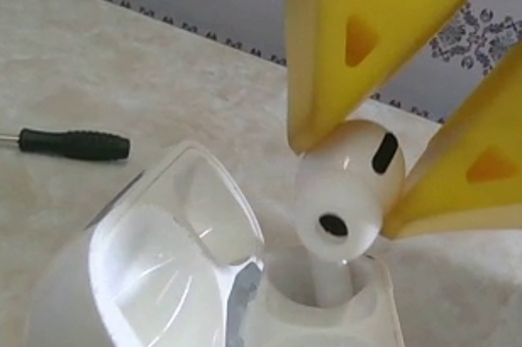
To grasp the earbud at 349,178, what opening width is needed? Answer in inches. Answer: about 0.5 in
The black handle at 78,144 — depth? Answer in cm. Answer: about 46.4 cm
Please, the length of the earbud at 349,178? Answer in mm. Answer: about 21 mm
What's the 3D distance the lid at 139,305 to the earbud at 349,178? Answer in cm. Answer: about 3.5 cm
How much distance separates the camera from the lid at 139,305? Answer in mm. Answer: about 64 mm
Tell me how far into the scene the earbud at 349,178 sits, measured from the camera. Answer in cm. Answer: about 8.9 cm
